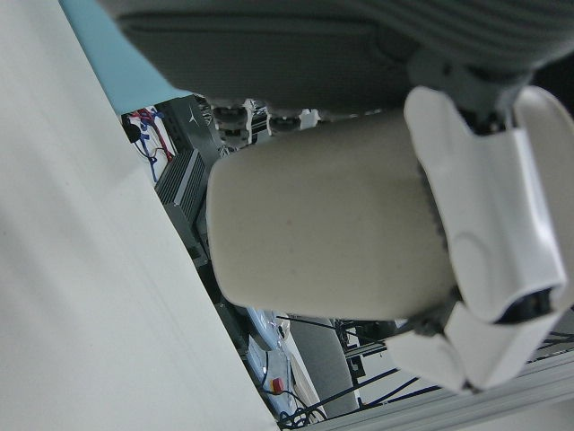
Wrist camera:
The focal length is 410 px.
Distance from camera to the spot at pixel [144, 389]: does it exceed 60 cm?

No.

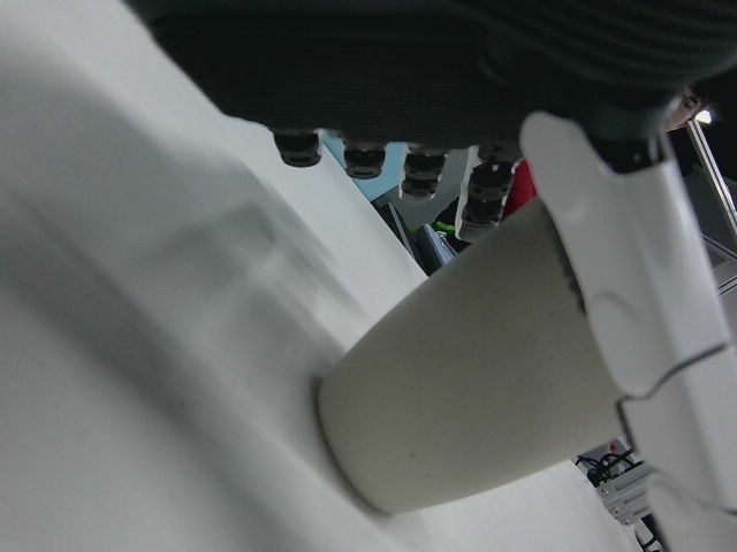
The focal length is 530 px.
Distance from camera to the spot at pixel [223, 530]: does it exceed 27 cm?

No.

